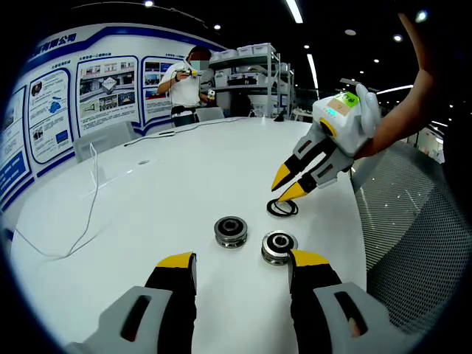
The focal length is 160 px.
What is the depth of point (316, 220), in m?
0.217
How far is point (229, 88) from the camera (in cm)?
233.5
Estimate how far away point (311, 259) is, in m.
0.088
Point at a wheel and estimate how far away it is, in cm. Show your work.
Location: (230, 231)
Edges: (214, 231), (246, 231)
Span in pixels = 246 − 214 = 32 px
Physical span ≈ 3.8 cm
Distance = focal length × physical span ÷ span in pixels = 160 × 3.8 ÷ 32 = 19.0 cm
